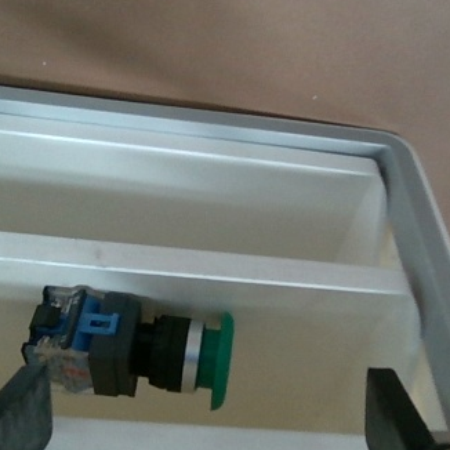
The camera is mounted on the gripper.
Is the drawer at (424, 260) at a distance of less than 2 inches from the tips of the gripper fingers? no
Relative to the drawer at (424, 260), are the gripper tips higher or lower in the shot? lower
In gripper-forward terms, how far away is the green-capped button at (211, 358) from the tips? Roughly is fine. 4 centimetres
